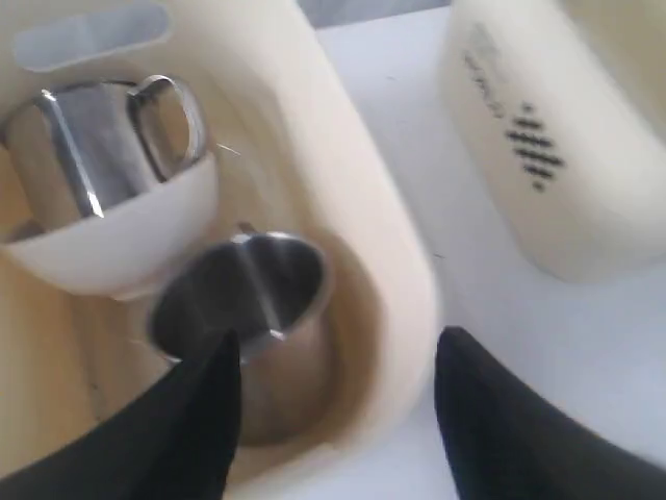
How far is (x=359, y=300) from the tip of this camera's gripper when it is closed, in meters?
0.135

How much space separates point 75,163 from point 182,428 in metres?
0.225

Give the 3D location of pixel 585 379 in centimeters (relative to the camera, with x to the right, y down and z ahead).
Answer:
(16.3, 9.8, 33.1)

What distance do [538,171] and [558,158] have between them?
0.023 metres

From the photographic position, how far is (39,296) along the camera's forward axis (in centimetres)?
31.1

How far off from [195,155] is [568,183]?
0.196 meters

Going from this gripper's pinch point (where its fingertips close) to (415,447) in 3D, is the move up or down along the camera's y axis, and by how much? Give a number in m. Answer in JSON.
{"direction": "down", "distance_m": 0.101}

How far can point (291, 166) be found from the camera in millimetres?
297

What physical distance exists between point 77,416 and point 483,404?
28.6cm

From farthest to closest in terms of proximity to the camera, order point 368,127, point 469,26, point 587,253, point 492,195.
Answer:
point 368,127, point 492,195, point 469,26, point 587,253

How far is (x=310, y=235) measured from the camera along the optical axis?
30.3cm

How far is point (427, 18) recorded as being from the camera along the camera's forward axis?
45.7 centimetres

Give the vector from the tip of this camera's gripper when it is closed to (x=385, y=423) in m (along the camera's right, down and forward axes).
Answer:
(0.018, 0.041, 0.070)

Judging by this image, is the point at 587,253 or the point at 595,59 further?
the point at 587,253

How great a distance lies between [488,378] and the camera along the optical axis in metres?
0.091

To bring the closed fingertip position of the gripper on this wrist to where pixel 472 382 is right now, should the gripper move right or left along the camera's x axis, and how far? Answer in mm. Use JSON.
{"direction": "right", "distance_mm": 24}

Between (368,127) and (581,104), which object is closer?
(581,104)

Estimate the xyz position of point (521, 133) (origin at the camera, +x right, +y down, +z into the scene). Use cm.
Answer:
(11.0, -5.4, 29.7)

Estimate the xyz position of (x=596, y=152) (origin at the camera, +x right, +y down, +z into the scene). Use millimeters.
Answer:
(125, -35, 243)

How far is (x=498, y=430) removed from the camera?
0.080 meters

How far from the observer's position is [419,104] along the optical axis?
0.419 metres

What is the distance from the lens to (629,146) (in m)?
0.226

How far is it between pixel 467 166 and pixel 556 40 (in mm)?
152

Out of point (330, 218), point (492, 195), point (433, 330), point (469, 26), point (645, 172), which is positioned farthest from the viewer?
point (492, 195)

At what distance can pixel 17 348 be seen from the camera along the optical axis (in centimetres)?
29.2

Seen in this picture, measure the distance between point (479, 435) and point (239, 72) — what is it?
25.0 centimetres

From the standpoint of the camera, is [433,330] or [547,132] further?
[547,132]
